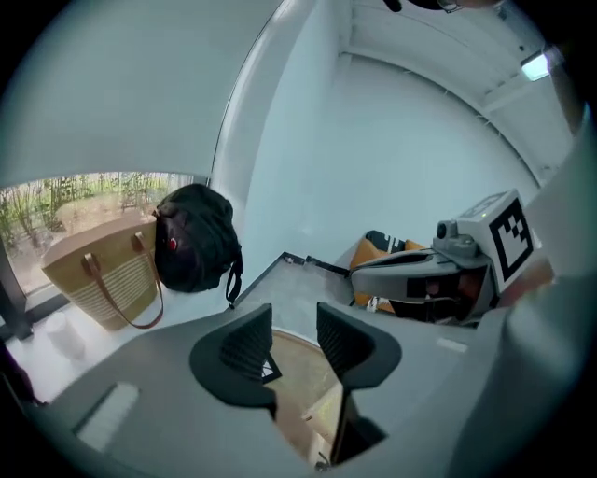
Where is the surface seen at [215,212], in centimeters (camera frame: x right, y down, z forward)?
(-22.1, -7.0, 34.2)

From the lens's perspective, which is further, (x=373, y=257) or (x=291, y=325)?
(x=373, y=257)

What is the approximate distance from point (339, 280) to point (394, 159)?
143.1 centimetres

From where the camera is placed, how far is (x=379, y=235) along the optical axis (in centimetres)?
137.6

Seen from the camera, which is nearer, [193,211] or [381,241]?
[193,211]

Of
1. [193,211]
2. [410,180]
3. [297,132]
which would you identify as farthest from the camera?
[410,180]

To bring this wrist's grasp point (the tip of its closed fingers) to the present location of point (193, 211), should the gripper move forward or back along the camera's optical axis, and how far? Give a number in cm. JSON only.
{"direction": "forward", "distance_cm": 20.6}

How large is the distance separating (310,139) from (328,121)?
39.3 centimetres

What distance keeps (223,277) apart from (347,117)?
1.721 meters

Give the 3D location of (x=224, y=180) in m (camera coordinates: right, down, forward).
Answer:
(-0.336, -0.261, 0.568)

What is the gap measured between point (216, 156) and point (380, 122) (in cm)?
153.1

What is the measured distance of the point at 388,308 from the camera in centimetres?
93.0

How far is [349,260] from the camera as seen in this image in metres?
1.603

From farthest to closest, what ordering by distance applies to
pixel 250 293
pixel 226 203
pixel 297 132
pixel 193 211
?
pixel 250 293, pixel 297 132, pixel 226 203, pixel 193 211

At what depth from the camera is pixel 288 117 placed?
60.4cm

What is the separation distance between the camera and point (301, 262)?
5.492 feet

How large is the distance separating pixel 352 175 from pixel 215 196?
1.335 m

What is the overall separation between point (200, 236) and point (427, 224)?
1951 millimetres

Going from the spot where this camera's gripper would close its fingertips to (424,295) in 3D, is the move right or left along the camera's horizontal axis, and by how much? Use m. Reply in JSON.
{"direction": "right", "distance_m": 0.079}

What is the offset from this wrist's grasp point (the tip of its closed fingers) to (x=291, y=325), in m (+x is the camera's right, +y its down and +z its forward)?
(-0.057, 0.537, 0.755)

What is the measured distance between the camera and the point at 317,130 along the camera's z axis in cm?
119.3

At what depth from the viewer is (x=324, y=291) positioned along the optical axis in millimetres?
1295

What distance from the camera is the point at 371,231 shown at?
1429mm

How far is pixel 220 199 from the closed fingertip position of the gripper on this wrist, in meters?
0.381

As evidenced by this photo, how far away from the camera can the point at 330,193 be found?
4.652 ft

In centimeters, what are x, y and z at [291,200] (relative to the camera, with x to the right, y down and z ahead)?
(-6.3, -33.4, 120.5)

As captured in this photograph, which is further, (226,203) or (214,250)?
(226,203)
